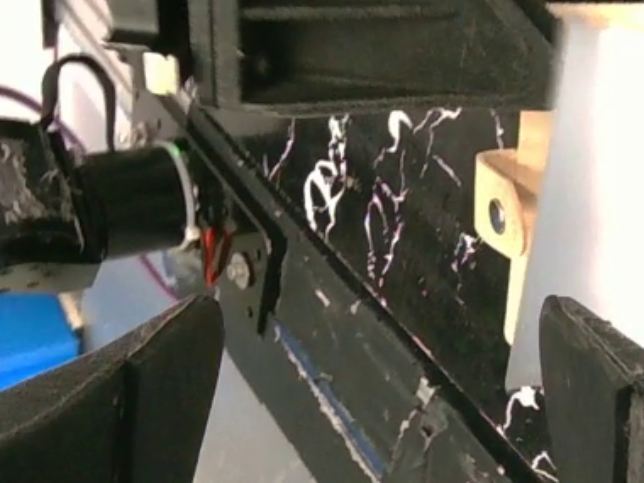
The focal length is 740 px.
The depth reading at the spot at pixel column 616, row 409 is 9.1 centimetres.
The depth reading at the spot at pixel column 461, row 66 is 17.2 centimetres.
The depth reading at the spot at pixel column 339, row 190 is 31.6 centimetres.
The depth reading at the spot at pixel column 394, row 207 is 28.4 centimetres.
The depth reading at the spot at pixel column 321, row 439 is 37.5 centimetres.
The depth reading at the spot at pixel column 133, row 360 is 10.9 centimetres.
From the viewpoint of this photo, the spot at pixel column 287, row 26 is 17.1 centimetres away.
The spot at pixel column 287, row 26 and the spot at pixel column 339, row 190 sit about 14.8 centimetres from each other.
